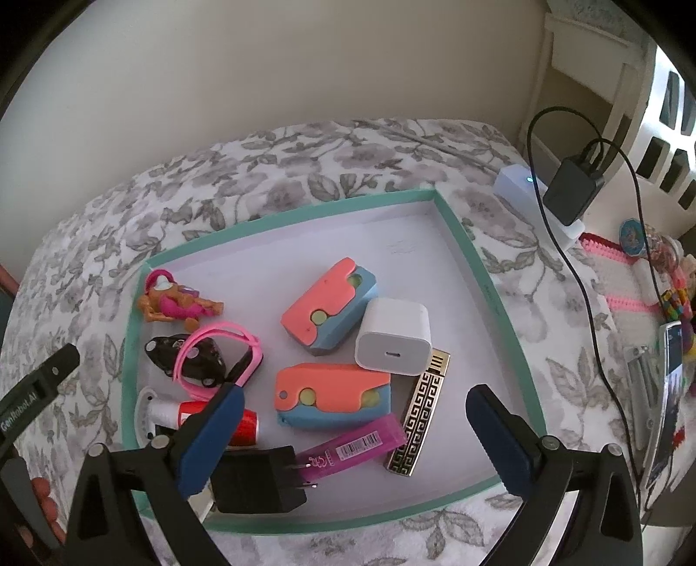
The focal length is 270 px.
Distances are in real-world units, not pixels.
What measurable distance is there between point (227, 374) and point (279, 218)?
133 millimetres

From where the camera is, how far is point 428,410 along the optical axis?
0.467 ft

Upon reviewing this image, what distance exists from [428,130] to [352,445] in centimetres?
40.9

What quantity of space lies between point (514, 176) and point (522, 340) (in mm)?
186

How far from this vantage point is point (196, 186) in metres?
0.296

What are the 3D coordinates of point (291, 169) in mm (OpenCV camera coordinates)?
(-74, -166, 288)

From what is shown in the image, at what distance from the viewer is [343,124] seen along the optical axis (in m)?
0.341

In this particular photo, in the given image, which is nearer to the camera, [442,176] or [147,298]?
[147,298]

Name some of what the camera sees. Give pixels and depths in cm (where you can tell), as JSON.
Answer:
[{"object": "black car", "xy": [186, 355], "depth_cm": 14.9}, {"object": "teal-rimmed tray", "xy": [461, 235], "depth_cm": 19.7}, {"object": "black plug adapter", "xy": [256, 483], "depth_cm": 11.1}, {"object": "phone", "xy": [667, 392]}, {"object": "toy dog", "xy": [173, 302], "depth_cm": 16.9}, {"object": "pink band", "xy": [218, 343]}]

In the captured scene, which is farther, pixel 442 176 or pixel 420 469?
pixel 442 176

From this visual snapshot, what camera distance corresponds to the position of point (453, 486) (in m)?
0.135

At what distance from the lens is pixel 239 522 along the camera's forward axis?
0.126 metres

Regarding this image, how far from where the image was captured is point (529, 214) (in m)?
0.233

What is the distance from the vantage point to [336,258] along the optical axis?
0.218 m

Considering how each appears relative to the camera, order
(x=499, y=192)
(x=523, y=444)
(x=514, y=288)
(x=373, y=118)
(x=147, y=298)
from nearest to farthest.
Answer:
(x=523, y=444) → (x=147, y=298) → (x=514, y=288) → (x=499, y=192) → (x=373, y=118)

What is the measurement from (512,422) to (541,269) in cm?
20.0

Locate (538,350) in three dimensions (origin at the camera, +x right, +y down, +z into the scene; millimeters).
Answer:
(148, 35, 175)

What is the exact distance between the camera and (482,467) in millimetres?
139
